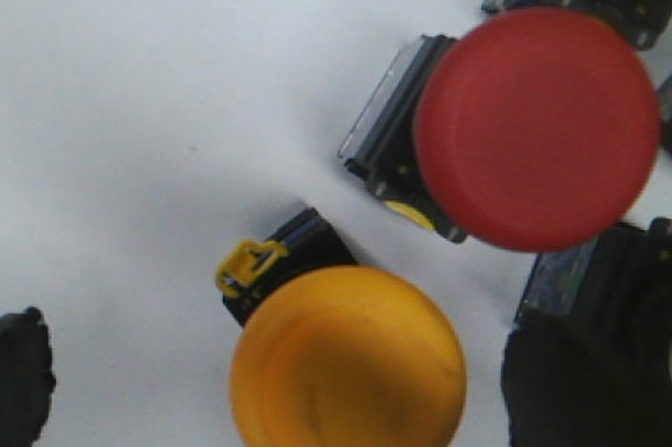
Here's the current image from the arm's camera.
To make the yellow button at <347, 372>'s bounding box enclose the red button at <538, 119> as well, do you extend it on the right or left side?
Right.
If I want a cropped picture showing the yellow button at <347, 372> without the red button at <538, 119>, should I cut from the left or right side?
Right.
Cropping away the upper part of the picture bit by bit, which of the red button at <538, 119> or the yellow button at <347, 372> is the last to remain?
The yellow button.
